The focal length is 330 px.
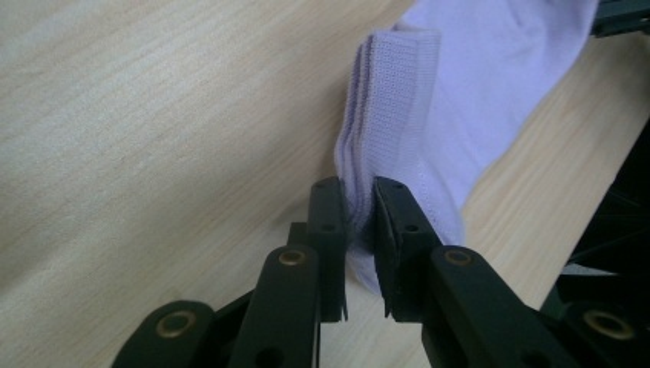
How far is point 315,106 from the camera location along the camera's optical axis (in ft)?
0.411

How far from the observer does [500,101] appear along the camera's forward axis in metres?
0.166

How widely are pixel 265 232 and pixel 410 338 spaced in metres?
0.083

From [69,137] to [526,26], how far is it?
0.677 feet

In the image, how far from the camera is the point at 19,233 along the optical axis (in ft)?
0.280

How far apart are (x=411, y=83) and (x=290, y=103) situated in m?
0.043

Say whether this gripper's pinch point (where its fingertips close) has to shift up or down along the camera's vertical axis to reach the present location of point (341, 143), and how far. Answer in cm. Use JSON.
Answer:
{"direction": "up", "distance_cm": 2.2}

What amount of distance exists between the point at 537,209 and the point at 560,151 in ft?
0.140

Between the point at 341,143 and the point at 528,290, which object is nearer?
the point at 341,143

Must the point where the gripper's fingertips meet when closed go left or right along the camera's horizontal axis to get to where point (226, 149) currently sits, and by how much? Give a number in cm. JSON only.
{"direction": "left", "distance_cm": 4.2}

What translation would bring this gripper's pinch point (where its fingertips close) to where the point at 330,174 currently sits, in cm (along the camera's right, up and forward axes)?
(-0.8, 1.1, 0.8)

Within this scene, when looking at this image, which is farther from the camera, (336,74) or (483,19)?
(483,19)

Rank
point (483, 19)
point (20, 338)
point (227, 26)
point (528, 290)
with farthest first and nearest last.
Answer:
point (528, 290) > point (483, 19) > point (227, 26) > point (20, 338)

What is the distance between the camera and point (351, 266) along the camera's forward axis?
113 mm

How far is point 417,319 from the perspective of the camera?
3.12 inches

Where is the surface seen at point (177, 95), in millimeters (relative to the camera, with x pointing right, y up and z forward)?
(-46, 28, 103)

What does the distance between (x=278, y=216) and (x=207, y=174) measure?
0.092 feet

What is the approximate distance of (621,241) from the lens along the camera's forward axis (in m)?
1.062

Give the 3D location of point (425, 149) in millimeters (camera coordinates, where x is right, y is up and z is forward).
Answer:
(40, 14, 132)

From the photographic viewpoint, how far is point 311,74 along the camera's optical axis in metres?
0.125

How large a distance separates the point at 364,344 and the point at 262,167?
8.2 centimetres

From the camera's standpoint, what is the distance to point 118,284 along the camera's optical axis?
0.095 m

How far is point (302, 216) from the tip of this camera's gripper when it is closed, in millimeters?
21

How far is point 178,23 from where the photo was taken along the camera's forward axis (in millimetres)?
103

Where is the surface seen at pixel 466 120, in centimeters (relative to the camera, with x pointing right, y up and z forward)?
(6.5, 2.9, 15.2)

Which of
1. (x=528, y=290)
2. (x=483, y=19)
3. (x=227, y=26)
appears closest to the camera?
(x=227, y=26)

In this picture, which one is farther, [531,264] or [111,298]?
[531,264]
